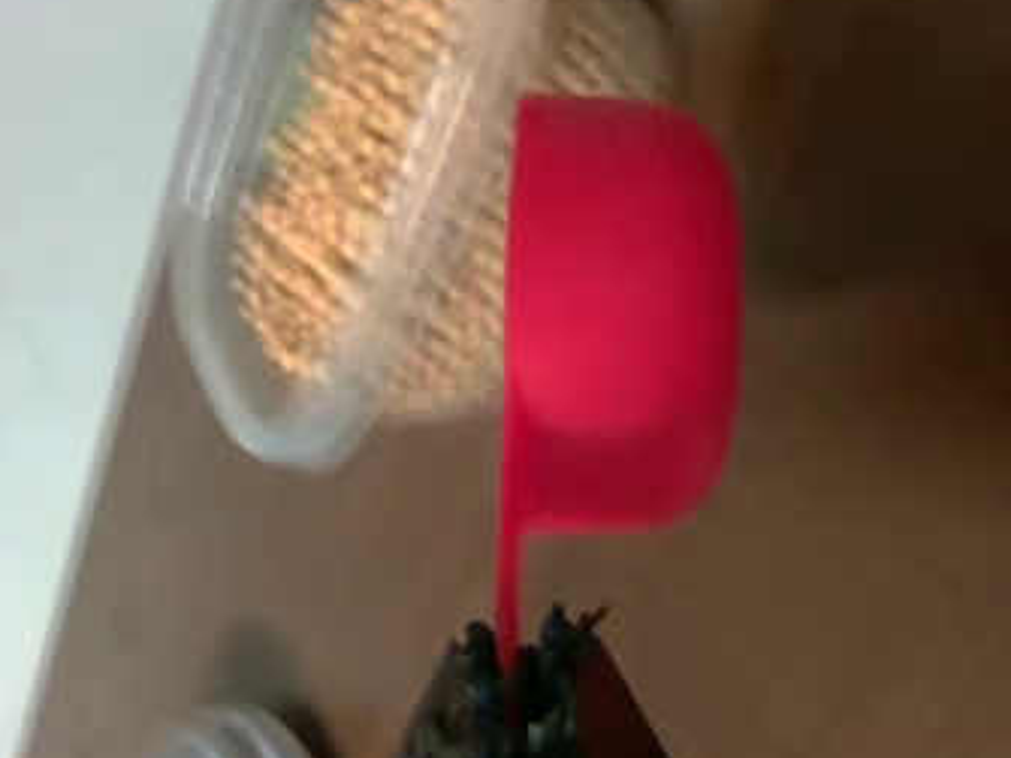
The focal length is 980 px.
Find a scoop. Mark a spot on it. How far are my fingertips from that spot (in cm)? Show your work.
Where the fingertips would meet: pixel (492, 732), depth ≈ 9.5 cm
Scoop: pixel (620, 267), depth ≈ 9.9 cm
Ahead = object depth - fingertip depth = 9.9 - 9.5 = 0.4 cm
Right of the fingertips ≈ 1.3 cm
Down from the fingertips ≈ -4.5 cm
Total distance = sqrt(ahead^2 + right^2 + down^2) = sqrt(0.4^2 + 1.3^2 + (-4.5)^2) = 4.7 cm
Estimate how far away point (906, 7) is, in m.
0.20
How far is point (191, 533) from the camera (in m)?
0.48
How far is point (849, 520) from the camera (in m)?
0.20
